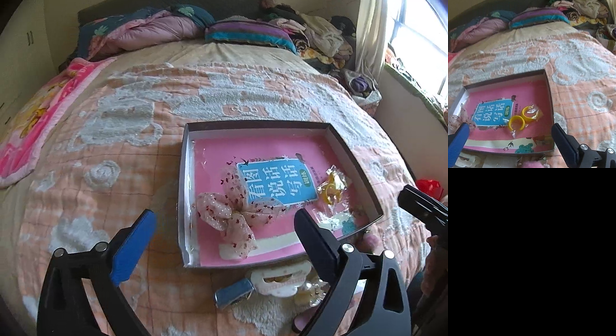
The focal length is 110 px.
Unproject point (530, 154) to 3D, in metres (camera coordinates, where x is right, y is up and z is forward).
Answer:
(0.003, -0.114, 0.150)

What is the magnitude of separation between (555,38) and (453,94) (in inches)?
23.71

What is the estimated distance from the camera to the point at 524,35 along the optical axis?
77.3cm

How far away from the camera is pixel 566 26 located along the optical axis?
31.32 inches

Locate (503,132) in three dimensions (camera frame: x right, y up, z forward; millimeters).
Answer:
(-62, -110, 218)

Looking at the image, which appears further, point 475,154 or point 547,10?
point 547,10

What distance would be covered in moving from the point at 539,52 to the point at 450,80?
518 mm

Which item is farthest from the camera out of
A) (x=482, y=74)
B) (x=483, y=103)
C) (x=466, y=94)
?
(x=482, y=74)

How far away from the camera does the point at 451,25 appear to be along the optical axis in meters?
1.53

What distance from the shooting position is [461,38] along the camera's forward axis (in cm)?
99.6

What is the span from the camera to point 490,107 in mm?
281

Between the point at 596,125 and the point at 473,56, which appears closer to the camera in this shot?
the point at 596,125

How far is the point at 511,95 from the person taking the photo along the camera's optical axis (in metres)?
0.31

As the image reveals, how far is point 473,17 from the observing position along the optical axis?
1533 mm

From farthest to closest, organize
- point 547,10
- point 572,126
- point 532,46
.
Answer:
1. point 547,10
2. point 532,46
3. point 572,126

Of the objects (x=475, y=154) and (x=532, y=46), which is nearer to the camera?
(x=475, y=154)

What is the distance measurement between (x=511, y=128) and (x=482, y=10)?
2100 millimetres

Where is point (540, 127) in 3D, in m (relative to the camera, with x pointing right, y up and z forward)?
(0.020, -0.091, 0.213)

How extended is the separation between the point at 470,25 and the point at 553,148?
1.42 m

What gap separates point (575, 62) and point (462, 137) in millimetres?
394

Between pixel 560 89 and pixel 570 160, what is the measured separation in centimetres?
23.2

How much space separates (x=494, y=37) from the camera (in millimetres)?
1027

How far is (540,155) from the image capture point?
162 mm
